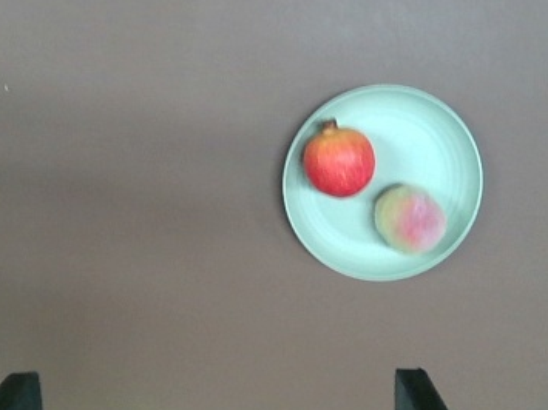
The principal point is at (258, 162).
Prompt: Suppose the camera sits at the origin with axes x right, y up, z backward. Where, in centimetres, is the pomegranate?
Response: (8.3, 0.0, -61.9)

